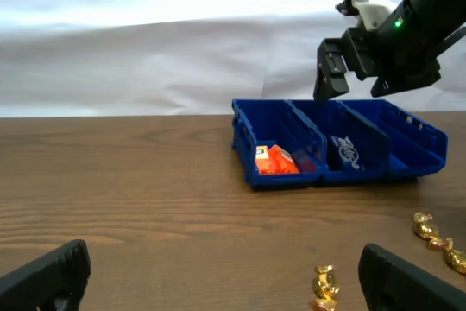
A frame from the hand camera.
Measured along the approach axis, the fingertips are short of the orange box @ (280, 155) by 31 centimeters.
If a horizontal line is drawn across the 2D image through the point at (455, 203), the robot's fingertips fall below it.
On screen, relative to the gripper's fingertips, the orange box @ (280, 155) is higher.
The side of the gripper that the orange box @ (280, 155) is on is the right.
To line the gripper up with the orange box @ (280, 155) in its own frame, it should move 7 centimeters to the right and 11 centimeters down.
